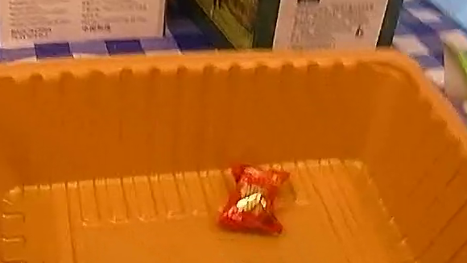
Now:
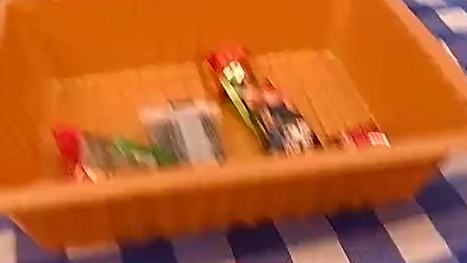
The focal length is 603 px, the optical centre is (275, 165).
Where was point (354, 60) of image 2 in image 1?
[390, 178]
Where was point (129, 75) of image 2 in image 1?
[109, 182]
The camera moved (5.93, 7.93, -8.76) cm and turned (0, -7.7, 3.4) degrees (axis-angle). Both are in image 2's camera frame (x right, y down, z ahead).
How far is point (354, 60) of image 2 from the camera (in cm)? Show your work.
Match in image 1: (390, 178)
Lens distortion: small
Without the rotation = (390, 178) rotated by (0, 7.7, -3.4) degrees = (477, 169)
Parallax in x = 477 - 354 = 123 px
Pixels from centre = 477 - 275 = 202 px
Depth = (focal length * move right - pixels from centre * move ahead) / parallax = (603 * 5.93 - 202 * (-8.76)) / 123 = (3575.79 - (-1769.52)) / 123 = 5345.31 / 123 = 43.5 cm
